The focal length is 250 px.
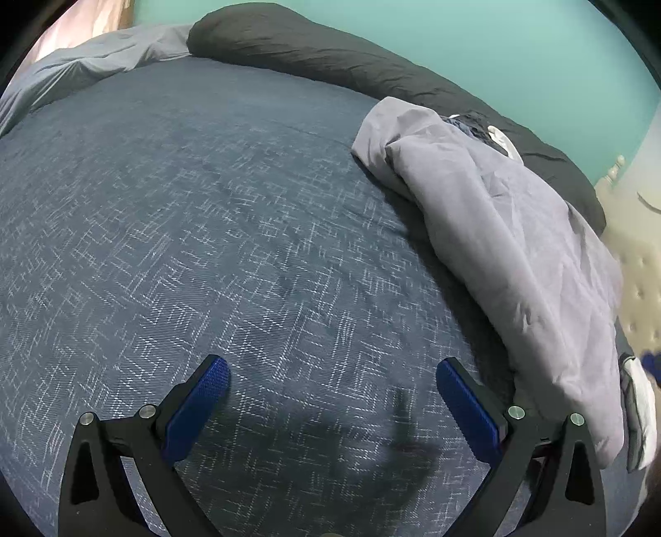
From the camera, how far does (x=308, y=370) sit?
14.6 centimetres

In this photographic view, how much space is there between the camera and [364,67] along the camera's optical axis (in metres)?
0.525

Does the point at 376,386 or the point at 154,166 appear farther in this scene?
the point at 154,166

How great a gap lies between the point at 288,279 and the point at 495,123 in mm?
876

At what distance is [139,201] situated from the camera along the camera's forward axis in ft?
0.534

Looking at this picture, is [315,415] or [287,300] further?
[287,300]

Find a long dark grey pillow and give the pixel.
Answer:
(330, 54)

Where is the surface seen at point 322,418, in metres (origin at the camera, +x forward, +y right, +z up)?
(0.132, -0.005, -0.077)

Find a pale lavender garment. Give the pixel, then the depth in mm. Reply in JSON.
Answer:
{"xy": [495, 231], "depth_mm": 175}

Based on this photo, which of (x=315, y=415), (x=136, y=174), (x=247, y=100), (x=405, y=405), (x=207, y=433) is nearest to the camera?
(x=207, y=433)

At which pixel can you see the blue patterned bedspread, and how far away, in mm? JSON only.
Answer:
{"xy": [186, 206], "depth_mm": 178}

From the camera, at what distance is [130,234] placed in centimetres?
14.5

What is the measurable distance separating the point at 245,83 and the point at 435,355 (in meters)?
0.616

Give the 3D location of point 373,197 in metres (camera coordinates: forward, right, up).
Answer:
(0.275, 0.047, 0.096)

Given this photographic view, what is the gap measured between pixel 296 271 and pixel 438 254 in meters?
0.142

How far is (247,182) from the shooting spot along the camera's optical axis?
21.8 cm

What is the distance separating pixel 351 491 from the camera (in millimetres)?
110

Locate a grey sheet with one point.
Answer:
[83, 62]

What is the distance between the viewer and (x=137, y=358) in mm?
108

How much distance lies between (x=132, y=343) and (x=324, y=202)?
0.199 meters

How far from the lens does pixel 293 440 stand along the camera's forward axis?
0.120 metres
